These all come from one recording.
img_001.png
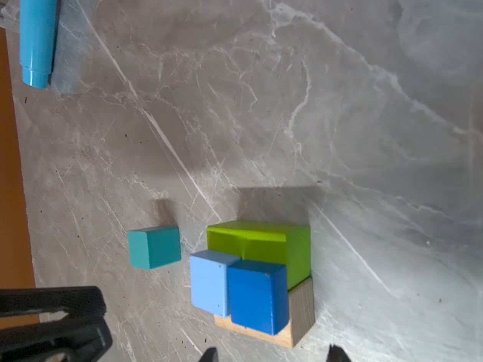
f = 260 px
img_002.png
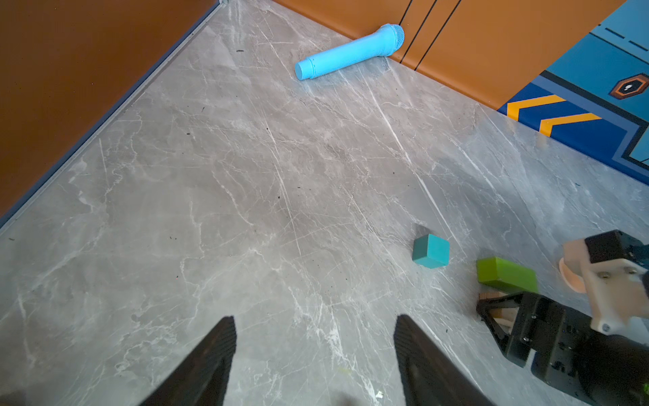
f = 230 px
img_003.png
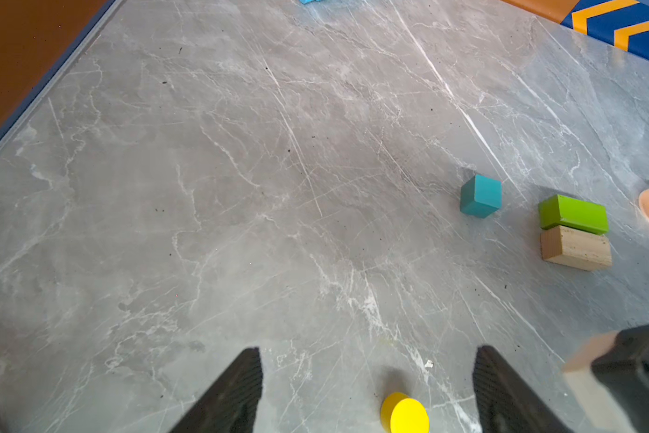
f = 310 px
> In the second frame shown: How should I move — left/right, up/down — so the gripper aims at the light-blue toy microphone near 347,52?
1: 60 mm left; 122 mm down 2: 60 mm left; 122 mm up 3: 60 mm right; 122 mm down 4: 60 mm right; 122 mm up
4
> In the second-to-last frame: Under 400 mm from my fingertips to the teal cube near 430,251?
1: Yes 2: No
1
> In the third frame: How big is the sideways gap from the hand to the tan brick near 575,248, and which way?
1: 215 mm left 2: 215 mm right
2
